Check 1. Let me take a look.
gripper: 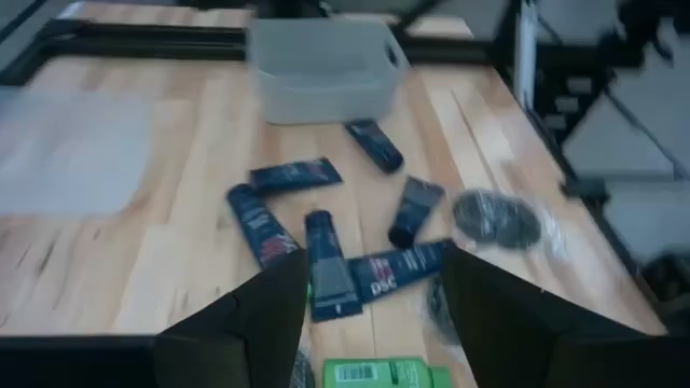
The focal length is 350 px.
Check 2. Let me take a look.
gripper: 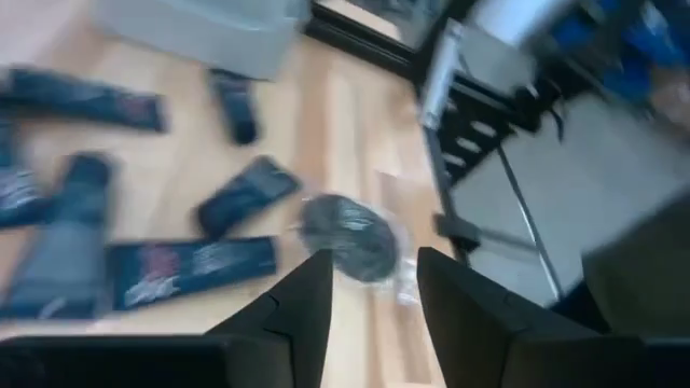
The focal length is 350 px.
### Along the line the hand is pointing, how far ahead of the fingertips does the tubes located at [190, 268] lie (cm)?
Approximately 9.1 centimetres.

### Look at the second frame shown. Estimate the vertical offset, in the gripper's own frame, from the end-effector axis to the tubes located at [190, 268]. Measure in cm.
You need 6.0 centimetres down.

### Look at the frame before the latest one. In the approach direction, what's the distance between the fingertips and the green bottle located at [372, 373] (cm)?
10.1 centimetres forward.

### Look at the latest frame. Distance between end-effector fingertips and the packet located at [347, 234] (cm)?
I'd put it at 19.4 centimetres.

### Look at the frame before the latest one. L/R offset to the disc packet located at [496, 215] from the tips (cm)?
Just about 15.3 centimetres right.

